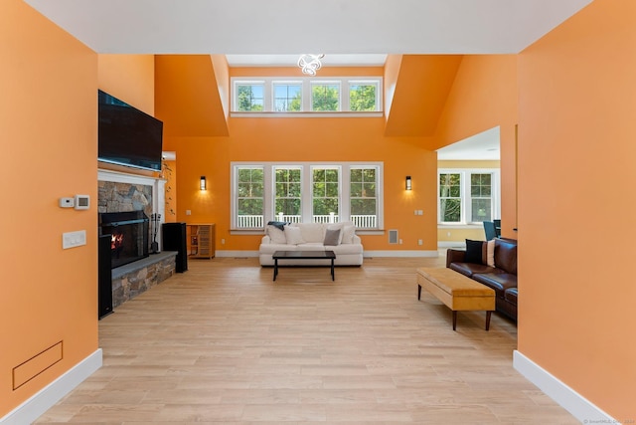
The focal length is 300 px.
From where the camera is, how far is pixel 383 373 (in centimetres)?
241

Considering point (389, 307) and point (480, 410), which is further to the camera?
point (389, 307)

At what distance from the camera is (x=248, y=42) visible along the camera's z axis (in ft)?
7.64

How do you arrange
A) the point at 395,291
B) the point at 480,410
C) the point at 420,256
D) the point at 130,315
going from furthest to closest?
1. the point at 420,256
2. the point at 395,291
3. the point at 130,315
4. the point at 480,410

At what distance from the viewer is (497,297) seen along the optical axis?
11.6 ft

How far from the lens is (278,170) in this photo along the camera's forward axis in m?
7.97

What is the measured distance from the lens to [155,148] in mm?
5371

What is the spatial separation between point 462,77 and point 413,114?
4.29 ft

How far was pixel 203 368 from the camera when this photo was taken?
2.49 metres

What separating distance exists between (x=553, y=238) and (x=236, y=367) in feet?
8.53

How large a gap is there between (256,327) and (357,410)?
1629 millimetres

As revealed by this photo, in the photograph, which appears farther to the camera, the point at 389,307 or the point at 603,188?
the point at 389,307

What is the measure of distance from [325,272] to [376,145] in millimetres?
3691

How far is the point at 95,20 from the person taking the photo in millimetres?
2039

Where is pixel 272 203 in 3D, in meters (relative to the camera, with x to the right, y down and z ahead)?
(-1.18, -0.23, 7.93)

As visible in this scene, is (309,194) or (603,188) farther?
(309,194)

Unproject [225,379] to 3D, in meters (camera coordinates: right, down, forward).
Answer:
(-0.72, 1.29, 2.33)

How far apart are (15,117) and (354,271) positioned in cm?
541

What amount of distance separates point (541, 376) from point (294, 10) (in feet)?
10.1

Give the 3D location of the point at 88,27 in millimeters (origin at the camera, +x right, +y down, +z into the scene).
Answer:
(-1603, -1293, 2119)

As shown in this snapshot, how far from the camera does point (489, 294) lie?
3189mm

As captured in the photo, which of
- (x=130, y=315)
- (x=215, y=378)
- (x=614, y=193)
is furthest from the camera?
(x=130, y=315)

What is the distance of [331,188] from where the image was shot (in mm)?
7988
